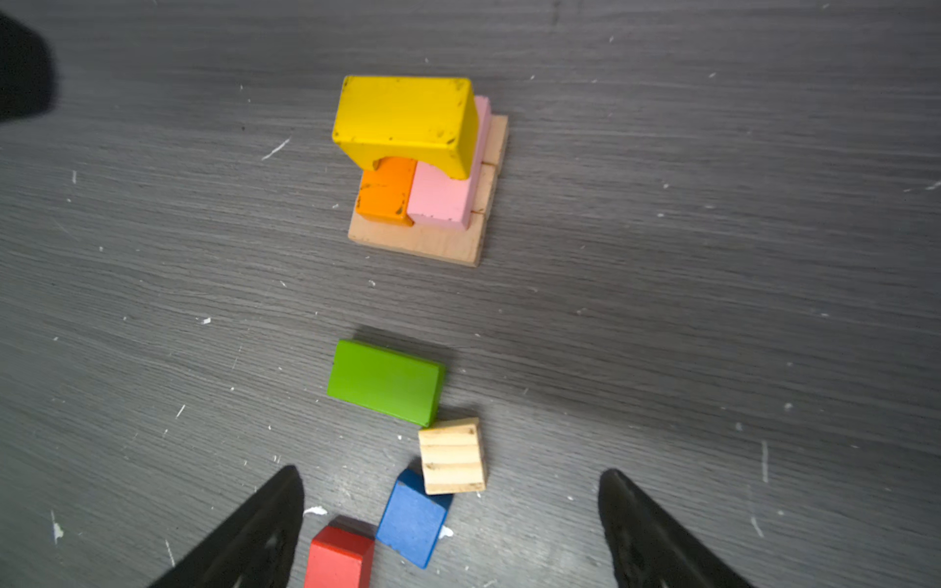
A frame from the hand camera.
Of the red square at (338,557) and the yellow block at (402,119), the one in front from the camera's view is the yellow block.
The blue square at (412,520) lies at a distance from the plain cube at (452,456) of about 1.4 inches.
The estimate for the length of the green block at (385,381) is 2.4 inches.
The plain cube is roughly 1.2 inches across.
Between the red square at (338,557) and the green block at (385,381), the distance is 3.4 inches.
